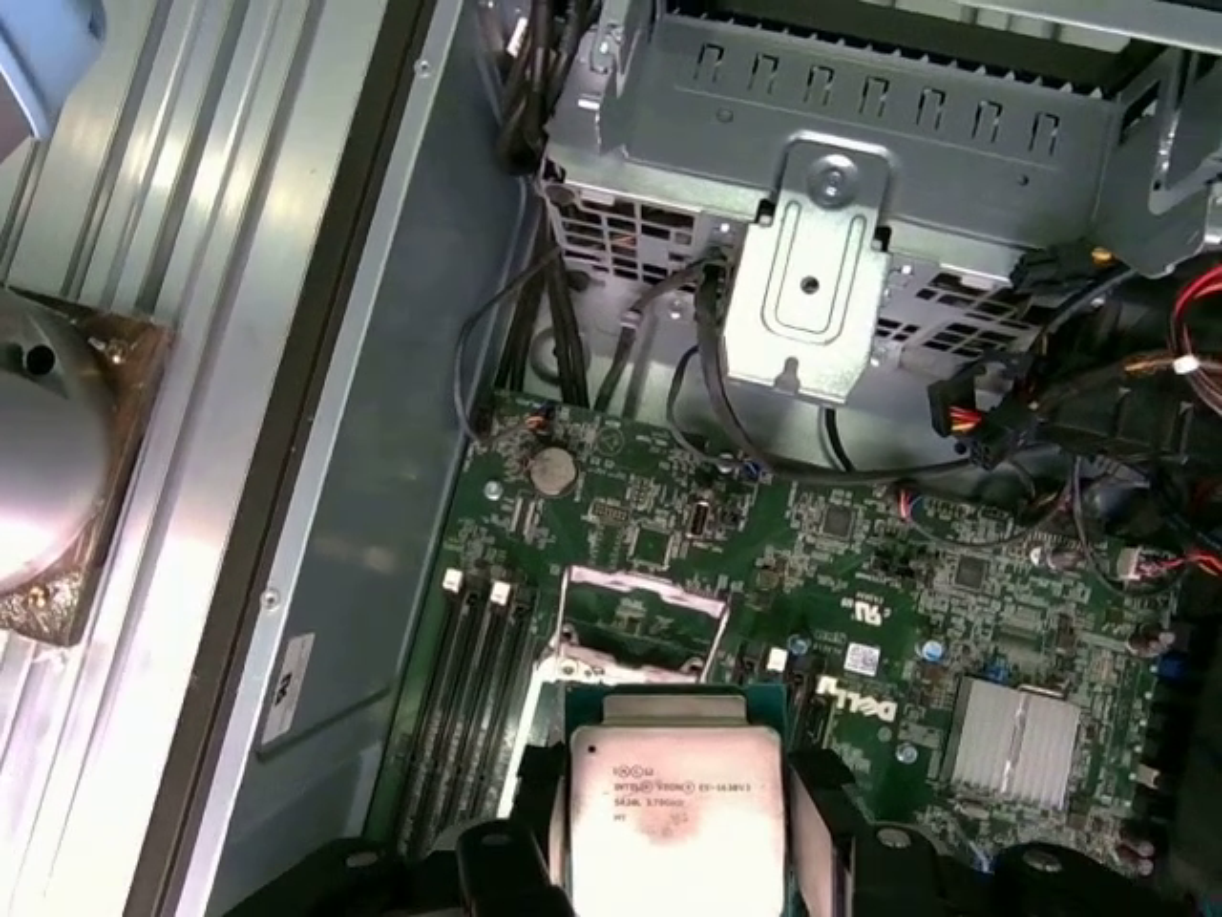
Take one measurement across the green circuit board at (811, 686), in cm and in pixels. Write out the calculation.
True span ≈ 30.1 cm
Edges: (427, 599), (1138, 760)
Apparent span = √((1138 - 427)² + (760 - 599)²) = 729 px
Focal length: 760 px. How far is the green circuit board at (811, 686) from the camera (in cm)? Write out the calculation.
Depth = focal length · true span / apparent span = 760 · 30.1 / 729 = 31.4 cm
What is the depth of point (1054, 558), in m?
0.312
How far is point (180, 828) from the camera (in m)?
0.173
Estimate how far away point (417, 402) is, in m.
0.263
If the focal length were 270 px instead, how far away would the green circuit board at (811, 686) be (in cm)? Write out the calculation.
Depth = focal length · true span / apparent span = 270 · 30.1 / 729 = 11.1 cm
